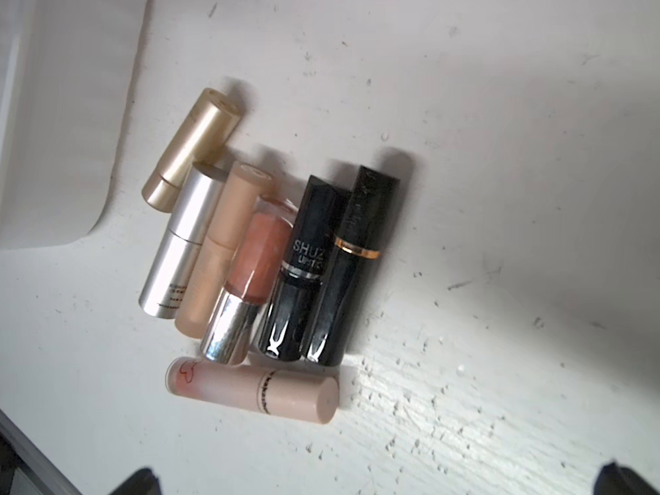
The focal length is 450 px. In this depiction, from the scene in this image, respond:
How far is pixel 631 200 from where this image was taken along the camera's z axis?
14.2 cm

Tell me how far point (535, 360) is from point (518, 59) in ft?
0.346

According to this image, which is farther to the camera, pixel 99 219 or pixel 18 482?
pixel 18 482

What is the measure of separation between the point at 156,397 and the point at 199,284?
0.083 metres

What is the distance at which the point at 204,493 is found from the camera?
246 millimetres

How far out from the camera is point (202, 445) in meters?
0.247

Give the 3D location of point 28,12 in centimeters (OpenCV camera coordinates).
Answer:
(-13.2, -9.8, 21.2)

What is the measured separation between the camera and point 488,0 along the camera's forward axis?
6.57 inches

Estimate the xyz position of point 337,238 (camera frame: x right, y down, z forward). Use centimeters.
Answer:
(0.4, -0.4, 18.2)

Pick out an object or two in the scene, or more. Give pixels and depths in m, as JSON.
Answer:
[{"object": "tabletop", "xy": [634, 118], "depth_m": 0.141}]

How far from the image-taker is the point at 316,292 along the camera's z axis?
19.3 cm

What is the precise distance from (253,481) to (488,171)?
0.179m

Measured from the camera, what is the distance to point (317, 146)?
0.209m

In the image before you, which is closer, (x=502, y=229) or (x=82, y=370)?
(x=502, y=229)

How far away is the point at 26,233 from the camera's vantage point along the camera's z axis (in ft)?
0.822

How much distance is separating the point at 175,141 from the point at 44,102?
2.46 inches

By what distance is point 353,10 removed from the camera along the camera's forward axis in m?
0.199

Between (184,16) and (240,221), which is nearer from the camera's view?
(240,221)
